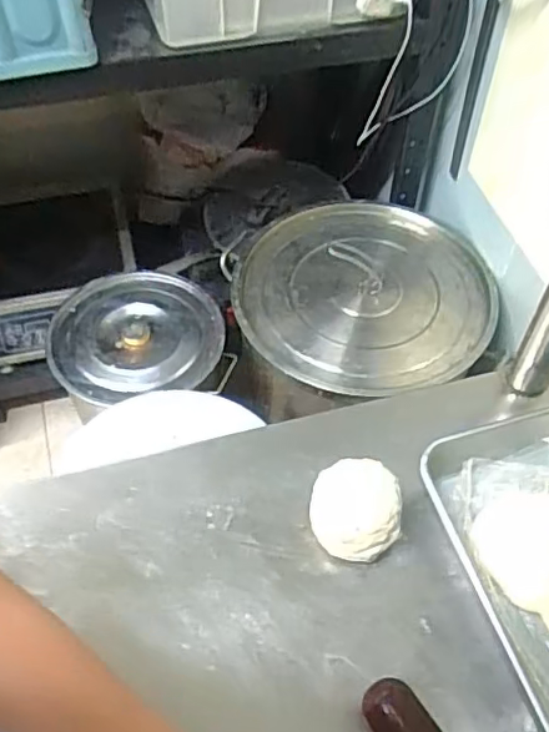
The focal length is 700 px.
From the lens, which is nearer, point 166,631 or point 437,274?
point 166,631

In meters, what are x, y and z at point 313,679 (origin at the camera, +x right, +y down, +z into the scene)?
(0.029, 0.237, 0.500)

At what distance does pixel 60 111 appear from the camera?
1723mm

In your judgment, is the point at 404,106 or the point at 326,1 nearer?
the point at 326,1

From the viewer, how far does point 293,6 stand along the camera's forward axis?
1.114 m

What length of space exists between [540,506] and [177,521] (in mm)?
306

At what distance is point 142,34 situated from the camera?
1171mm

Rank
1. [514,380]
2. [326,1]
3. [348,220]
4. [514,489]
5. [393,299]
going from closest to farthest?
[514,489] < [514,380] < [326,1] < [393,299] < [348,220]

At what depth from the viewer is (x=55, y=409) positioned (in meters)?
1.717

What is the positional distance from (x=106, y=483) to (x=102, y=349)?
0.740m

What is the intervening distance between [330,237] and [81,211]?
64.7 centimetres

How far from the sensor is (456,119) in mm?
1271

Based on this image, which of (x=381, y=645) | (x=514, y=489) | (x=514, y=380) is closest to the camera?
(x=381, y=645)

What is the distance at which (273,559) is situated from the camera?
22.03 inches

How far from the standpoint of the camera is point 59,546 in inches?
22.37

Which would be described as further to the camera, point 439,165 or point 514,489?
point 439,165

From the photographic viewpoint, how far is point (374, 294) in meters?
1.270

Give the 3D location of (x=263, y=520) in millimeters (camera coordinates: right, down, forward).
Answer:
(-9, 133, 579)

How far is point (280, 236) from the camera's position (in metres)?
1.403

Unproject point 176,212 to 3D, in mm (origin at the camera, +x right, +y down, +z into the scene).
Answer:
(-240, -368, 1790)

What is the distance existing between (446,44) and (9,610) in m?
1.140

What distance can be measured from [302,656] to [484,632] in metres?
0.140

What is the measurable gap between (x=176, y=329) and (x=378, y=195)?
531 mm
